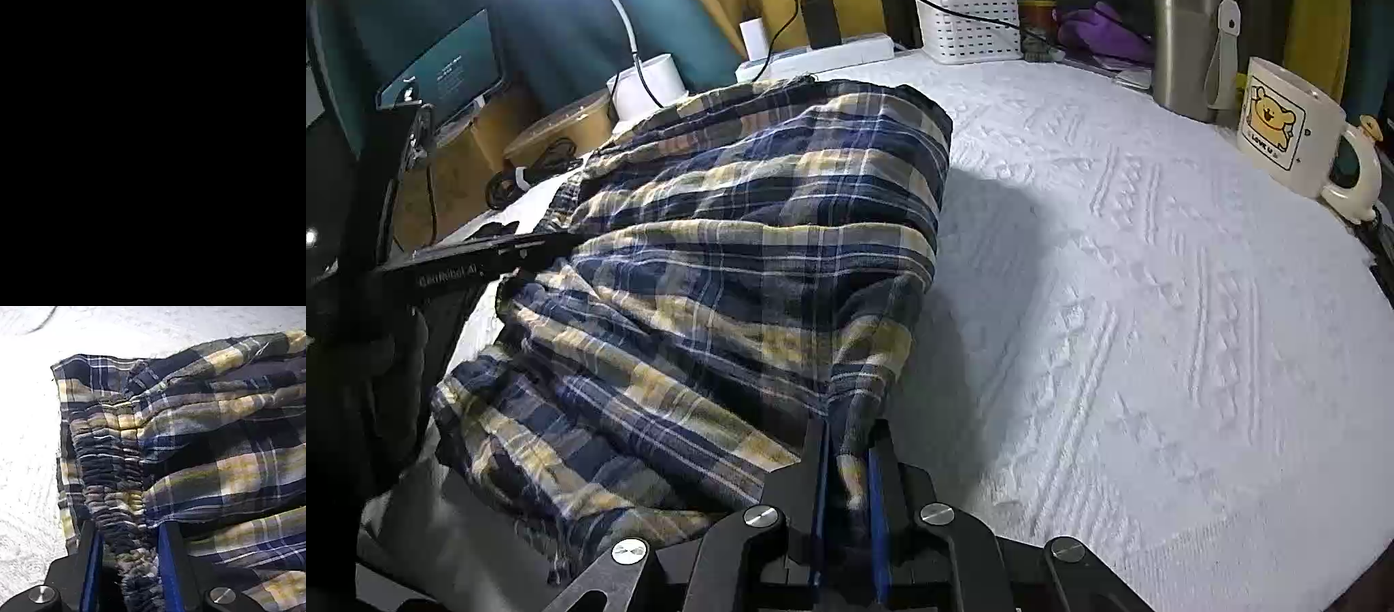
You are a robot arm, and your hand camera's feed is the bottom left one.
Operator: Could you check which is nearer to the camera, the checked pants near 293,457 or the spot at 68,328? Format: JSON
Robot: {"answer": "checked pants near 293,457"}
Operator: Can you tell how far the spot at 293,503 is from the camera, in centimeters? Format: JSON
Robot: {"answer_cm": 14.0}
Operator: What is the distance between the camera and the spot at 238,509, in centimeters? Format: JSON
Robot: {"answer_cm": 13.2}
Operator: Guess how far the spot at 250,548 is from the lens. Use centimeters. Format: JSON
Robot: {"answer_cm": 13.0}
Operator: Is the spot at 291,337 in excess of 40 centimeters from the lens? Format: JSON
Robot: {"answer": false}
